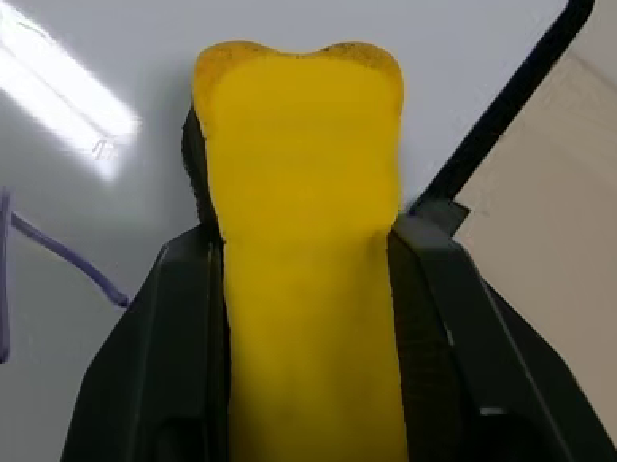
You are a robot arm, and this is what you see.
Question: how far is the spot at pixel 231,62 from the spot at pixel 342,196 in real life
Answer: 2.7 centimeters

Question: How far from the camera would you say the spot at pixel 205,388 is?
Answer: 6.4 centimeters

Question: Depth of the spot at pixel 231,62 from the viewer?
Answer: 9.6 centimeters

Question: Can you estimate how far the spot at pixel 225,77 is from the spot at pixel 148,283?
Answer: 3.5 centimeters

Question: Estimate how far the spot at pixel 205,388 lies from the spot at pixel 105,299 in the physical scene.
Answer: 5.0 centimeters

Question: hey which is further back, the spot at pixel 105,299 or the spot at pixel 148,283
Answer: the spot at pixel 105,299

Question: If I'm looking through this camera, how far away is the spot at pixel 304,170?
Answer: 9.3 centimeters

